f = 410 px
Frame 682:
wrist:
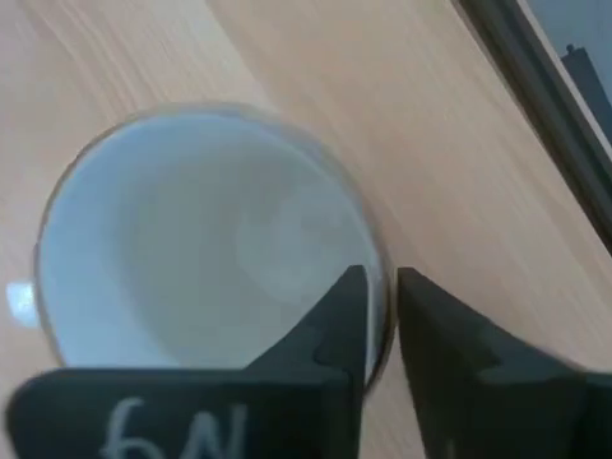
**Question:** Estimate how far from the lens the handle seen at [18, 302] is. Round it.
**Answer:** roughly 11 inches

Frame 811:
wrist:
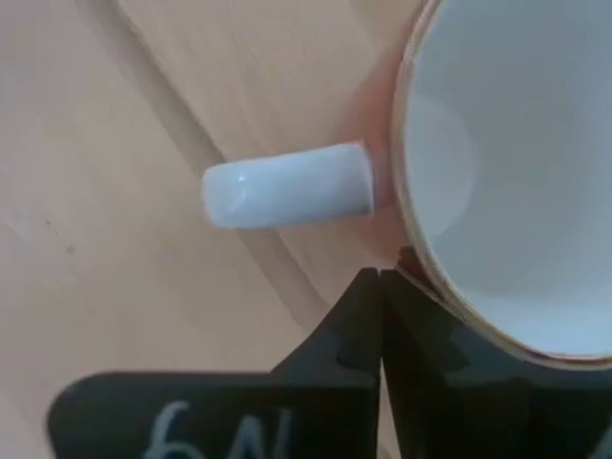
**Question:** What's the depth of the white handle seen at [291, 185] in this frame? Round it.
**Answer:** roughly 4 inches

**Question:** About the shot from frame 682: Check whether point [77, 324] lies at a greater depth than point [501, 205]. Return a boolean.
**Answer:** false

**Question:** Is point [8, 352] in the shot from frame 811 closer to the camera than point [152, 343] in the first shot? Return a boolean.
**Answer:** false

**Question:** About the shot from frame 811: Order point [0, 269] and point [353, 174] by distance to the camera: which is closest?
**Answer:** point [353, 174]

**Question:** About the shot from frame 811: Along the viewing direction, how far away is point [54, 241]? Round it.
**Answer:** roughly 9 inches

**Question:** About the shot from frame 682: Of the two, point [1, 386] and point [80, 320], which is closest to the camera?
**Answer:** point [80, 320]

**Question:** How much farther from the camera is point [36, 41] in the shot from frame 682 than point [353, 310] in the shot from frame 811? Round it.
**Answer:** 8 inches

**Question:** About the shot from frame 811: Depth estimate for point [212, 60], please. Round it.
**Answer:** roughly 7 inches

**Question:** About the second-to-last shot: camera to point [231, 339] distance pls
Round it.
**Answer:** roughly 5 inches

